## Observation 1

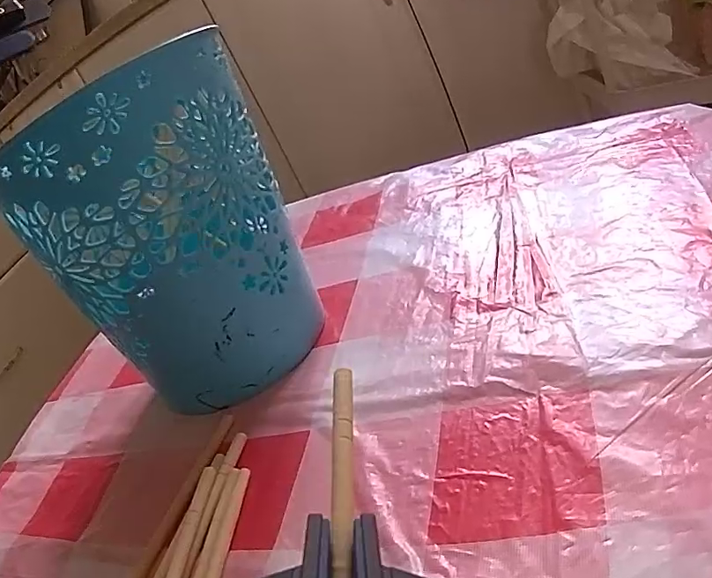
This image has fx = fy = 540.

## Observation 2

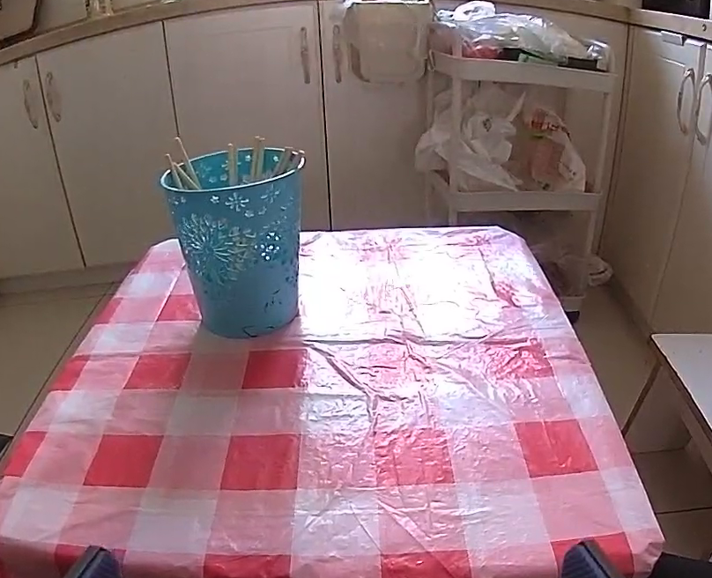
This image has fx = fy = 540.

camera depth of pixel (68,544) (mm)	300
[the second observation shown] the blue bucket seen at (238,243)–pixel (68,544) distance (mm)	281
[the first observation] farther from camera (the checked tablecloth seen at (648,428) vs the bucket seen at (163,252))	bucket
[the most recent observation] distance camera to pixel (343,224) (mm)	1435
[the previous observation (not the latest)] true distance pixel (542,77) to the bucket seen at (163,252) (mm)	920
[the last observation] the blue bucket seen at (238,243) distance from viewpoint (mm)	465
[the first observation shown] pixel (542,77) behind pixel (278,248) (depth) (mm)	679
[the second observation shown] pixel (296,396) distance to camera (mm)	441
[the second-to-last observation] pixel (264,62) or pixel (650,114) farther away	pixel (264,62)
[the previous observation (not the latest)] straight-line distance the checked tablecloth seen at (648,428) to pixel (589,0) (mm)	707
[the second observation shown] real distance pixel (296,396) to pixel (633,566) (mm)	292
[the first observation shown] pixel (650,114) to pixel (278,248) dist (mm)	283
